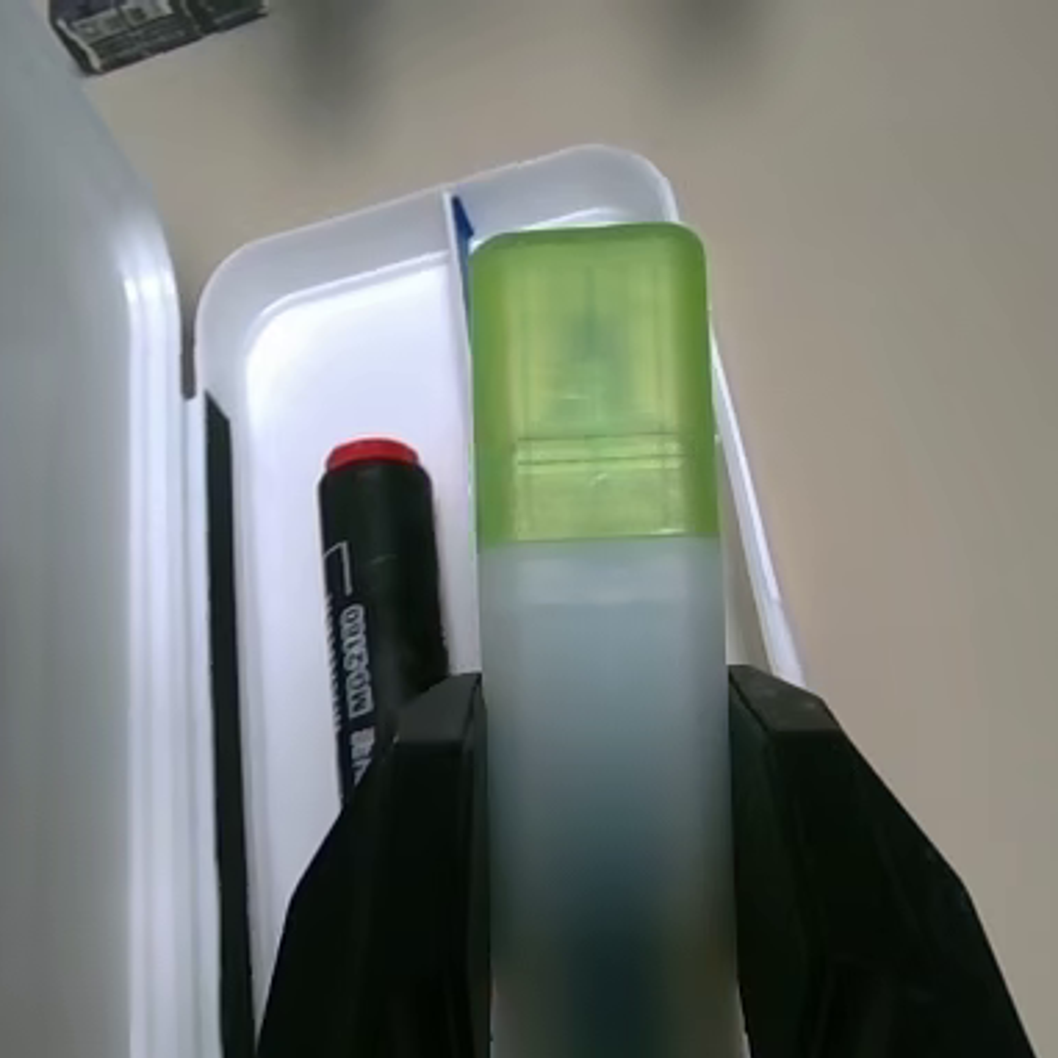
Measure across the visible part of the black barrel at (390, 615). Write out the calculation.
True size ≈ 1.6 cm
Edge pixels: (330, 619), (437, 612)
Apparent size = √((437 − 330)² + (619 − 612)²) = 107 px
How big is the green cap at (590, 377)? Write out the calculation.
True size ≈ 3.2 cm
Edge pixels: (583, 230), (598, 534)
Apparent size = √((598 − 583)² + (534 − 230)²) = 304 px
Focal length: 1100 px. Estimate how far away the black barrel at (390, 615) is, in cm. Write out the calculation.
Distance = focal length × true size ÷ apparent size = 1100 × 1.6 ÷ 107 = 16.4 cm
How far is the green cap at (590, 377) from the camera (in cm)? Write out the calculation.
Distance = focal length × true size ÷ apparent size = 1100 × 3.2 ÷ 304 = 11.6 cm
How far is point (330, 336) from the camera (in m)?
0.201
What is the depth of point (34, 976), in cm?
12.0
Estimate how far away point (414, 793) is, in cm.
9.4
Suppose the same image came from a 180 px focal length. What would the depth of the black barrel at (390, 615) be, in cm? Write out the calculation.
Distance = focal length × true size ÷ apparent size = 180 × 1.6 ÷ 107 = 2.7 cm
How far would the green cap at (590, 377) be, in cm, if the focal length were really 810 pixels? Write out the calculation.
Distance = focal length × true size ÷ apparent size = 810 × 3.2 ÷ 304 = 8.5 cm
